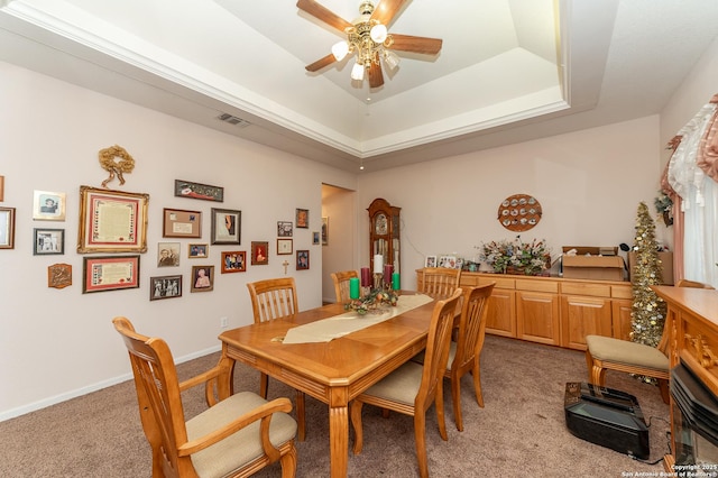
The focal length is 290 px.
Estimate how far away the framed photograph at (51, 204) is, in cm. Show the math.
Edge pixels: (33, 206), (65, 206)
Actual size ≈ 27.1 cm
Size in pixels = 65 - 33 = 32 px
Depth = focal length · actual size / size in pixels = 290 · 27.1 / 32 = 245.6 cm
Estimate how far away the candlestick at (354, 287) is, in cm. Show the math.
Edge pixels: (354, 277), (354, 300)
Actual size ≈ 17.9 cm
Size in pixels = 300 - 277 = 23 px
Depth = focal length · actual size / size in pixels = 290 · 17.9 / 23 = 225.7 cm
